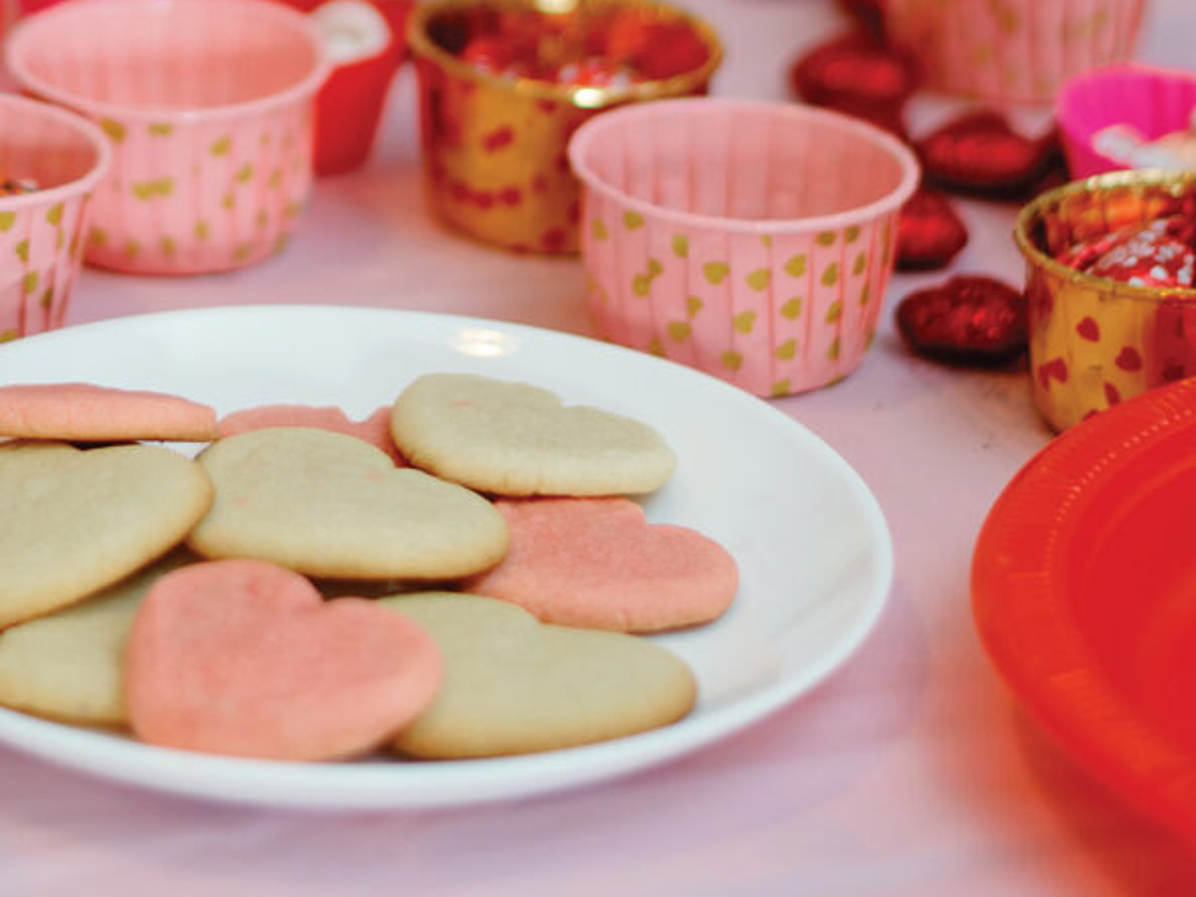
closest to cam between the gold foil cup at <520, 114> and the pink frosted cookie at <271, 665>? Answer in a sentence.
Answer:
It's the pink frosted cookie.
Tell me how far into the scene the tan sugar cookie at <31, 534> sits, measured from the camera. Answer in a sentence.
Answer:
That's 57.9 cm.
